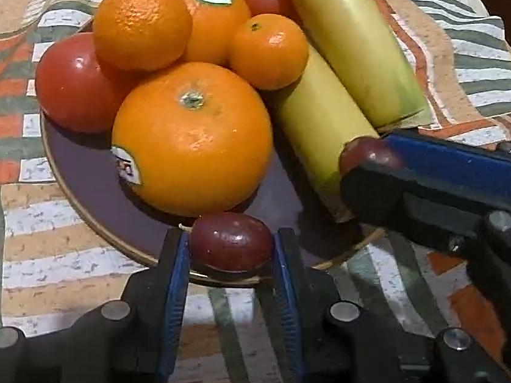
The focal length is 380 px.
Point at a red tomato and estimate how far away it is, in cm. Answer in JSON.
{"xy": [81, 91], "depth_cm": 13.9}
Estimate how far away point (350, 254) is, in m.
0.14
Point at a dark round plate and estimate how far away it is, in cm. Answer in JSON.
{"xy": [81, 160], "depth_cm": 14.9}
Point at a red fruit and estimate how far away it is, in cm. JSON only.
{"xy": [362, 149], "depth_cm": 10.9}
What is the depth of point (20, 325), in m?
0.12
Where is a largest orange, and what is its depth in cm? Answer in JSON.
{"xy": [193, 133], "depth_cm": 12.6}
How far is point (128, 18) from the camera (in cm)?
12.1
